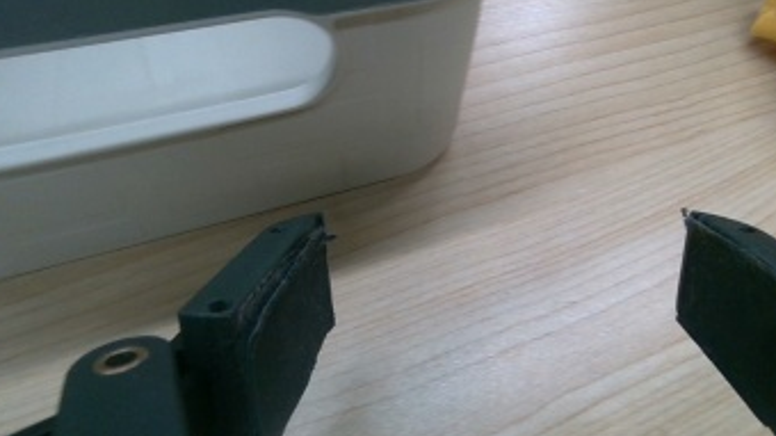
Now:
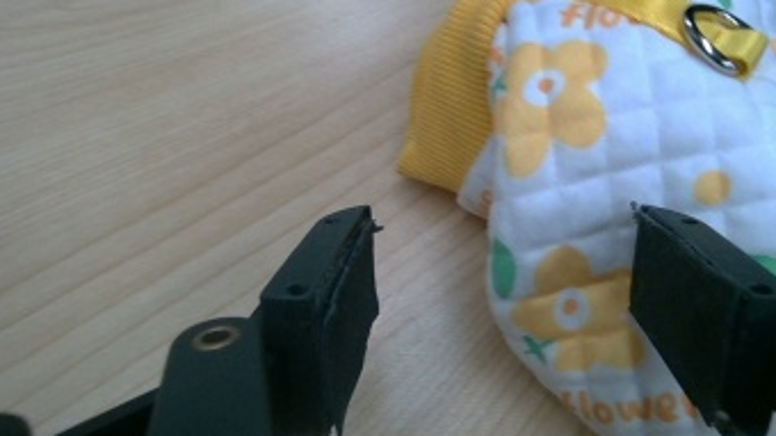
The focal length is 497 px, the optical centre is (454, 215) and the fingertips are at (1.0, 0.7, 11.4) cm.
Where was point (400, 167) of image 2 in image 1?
[753, 30]
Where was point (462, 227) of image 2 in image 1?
out of view
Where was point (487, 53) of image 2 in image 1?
out of view
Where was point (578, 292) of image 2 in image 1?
out of view
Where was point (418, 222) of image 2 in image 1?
[747, 72]
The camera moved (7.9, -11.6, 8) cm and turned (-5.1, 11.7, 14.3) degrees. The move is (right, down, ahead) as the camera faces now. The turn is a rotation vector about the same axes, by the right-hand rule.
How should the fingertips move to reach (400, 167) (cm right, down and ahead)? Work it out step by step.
In image 1: (753, 30)
Lens distortion: small
With the camera's turn undone = (753, 30) rotated by (5.1, -11.7, -14.3) degrees = (583, -57)
Parallax in y = -57 - 167 = -224 px
Pixels from centre = -57 - 215 = -272 px
Depth = (focal length · move down - pixels from centre · move ahead) / parallax = (497 · (-11.6) - (-272) · 8) / (-224) = (-5765.2 - (-2176)) / (-224) = -3589.2 / (-224) = 16.0 cm
Right of the camera = (x - centre x) · depth / focal length = (400 - 454) · 16.0 / 497 = -1.7 cm
Down from the camera = (y - centre y) · depth / focal length = (167 - 215) · 16.0 / 497 = -1.5 cm
From the fingertips = (right, down, depth) - fingertips = (-1.7, -1.5, 16.0) - (1.0, 0.7, 11.4) = (-2.7, -2.2, 4.6) cm
Would closing now pinch that exact spot? no
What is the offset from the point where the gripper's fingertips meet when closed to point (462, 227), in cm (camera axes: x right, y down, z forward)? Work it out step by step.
In image 1: out of view, so can't triangulate
Estimated depth ≈ 15.8 cm
Right of the camera = (x - centre x) · depth / focal length = (462 - 454) · 15.8 / 497 = 0.3 cm
Down from the camera = (y - centre y) · depth / focal length = (227 - 215) · 15.8 / 497 = 0.4 cm
From the fingertips = (right, down, depth) - fingertips = (0.3, 0.4, 15.8) - (1.0, 0.7, 11.4) = (-0.7, -0.3, 4.4) cm
Would closing now pinch that exact spot? no
